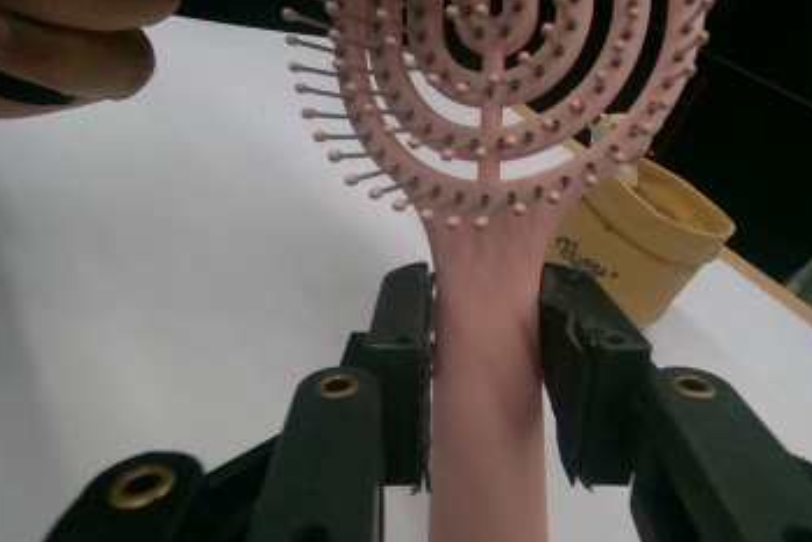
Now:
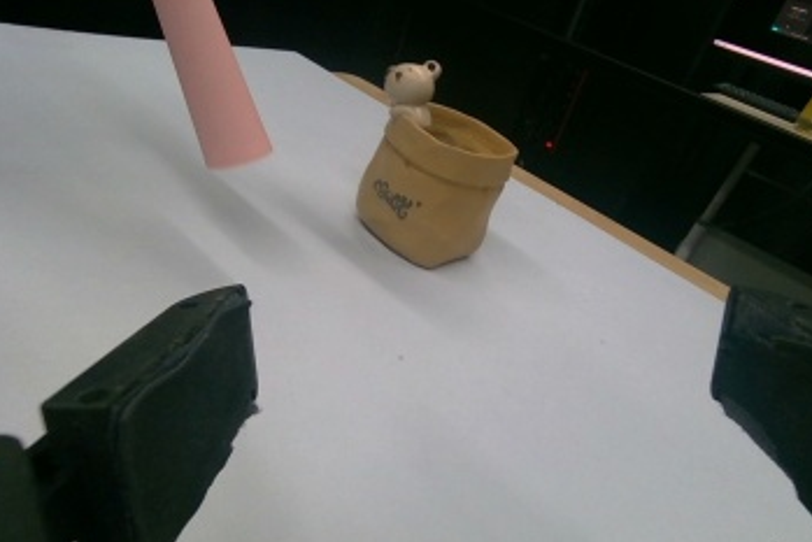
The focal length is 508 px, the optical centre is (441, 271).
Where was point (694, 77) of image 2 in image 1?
out of view
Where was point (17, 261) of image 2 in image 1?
[212, 310]
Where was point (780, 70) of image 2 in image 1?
out of view
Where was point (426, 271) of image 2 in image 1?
hidden
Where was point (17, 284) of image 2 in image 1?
[215, 341]
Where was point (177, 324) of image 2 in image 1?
on the gripper
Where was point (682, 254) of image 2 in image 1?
[790, 290]
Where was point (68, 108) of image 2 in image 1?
[238, 117]
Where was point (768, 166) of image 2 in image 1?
out of view
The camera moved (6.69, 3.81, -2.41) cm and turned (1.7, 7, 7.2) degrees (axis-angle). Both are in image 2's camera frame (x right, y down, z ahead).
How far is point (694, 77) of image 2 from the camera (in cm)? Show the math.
In image 1: out of view, so can't triangulate
Depth: about 139.4 cm
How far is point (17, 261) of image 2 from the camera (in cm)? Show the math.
In image 1: (212, 310)
Lens distortion: small
Without the rotation = (212, 310) rotated by (-1.7, -7, -7.2) degrees = (140, 363)
Parallax in x = 140 - 17 = 123 px
Pixels from centre = 140 - 441 = -301 px
Depth = (focal length * move right - pixels from centre * move ahead) / parallax = (508 * 6.69 - (-301) * (-2.41)) / 123 = (3398.52 - 725.41) / 123 = 2673.11 / 123 = 21.7 cm
